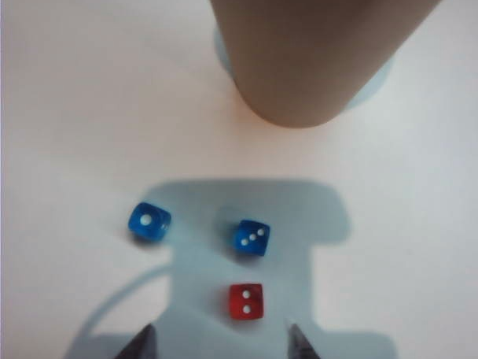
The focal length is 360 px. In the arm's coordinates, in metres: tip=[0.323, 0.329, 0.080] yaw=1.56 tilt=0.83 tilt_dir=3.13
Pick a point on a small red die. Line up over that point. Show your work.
Small red die: at (245, 296)
Going straight down, the gripper lands at: (230, 315)
Gap right in the picture ≈ 0.006 m
Gap up in the picture ≈ 0.006 m
Picture right, in the arm's axes = (cos(yaw), sin(yaw)) = (cos(1.56), sin(1.56)) = (0.011, 1.000)
Picture up, in the arm's axes = (-sin(yaw), cos(yaw)) = (-1.000, 0.011)
Move = gap right × picture right + gap up × picture up = 0.006 × (0.011, 1.000) + 0.006 × (-1.000, 0.011) = (-0.006, 0.006) m
Target = tip + move = (0.323, 0.329) + (-0.006, 0.006) = (0.317, 0.335) m
Length of the move = √((-0.006)² + 0.006²) = 0.008 m
Lined up already (within 0.02 m)? 0.008 < 0.02, so yes
